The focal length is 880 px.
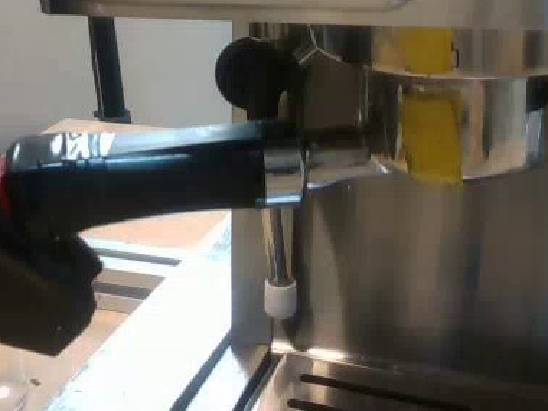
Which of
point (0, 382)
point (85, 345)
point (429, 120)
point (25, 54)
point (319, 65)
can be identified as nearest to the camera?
point (429, 120)

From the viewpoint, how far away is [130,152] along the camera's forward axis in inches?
9.85

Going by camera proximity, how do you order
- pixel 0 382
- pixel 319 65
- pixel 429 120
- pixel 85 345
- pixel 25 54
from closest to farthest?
pixel 429 120 < pixel 319 65 < pixel 0 382 < pixel 85 345 < pixel 25 54

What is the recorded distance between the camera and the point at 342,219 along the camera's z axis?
1.141 ft

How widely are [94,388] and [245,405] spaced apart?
0.218 feet

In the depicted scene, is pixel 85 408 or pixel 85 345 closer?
pixel 85 408

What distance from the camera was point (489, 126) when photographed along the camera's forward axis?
0.236m

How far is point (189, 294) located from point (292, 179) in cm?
18.9

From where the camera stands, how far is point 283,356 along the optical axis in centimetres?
37.2

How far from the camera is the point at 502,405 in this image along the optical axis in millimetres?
338

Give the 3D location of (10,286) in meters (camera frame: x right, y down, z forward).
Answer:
(-0.073, 0.022, 0.245)

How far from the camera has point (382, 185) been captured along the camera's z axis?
0.335m

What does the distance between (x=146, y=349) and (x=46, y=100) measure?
1.029 m

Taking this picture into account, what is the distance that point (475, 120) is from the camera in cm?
23.4

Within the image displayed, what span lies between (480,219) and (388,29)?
13.1cm

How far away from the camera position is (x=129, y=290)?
52.0cm

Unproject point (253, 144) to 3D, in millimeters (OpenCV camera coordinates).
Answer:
(-6, -17, 251)

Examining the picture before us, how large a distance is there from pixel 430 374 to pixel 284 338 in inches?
2.47

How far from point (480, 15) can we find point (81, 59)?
117.0cm

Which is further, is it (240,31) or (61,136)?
(240,31)

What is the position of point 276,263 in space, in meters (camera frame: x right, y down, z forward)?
(0.001, 0.024, 0.360)

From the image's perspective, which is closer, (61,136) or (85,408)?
(61,136)

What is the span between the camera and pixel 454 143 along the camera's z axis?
23.9cm
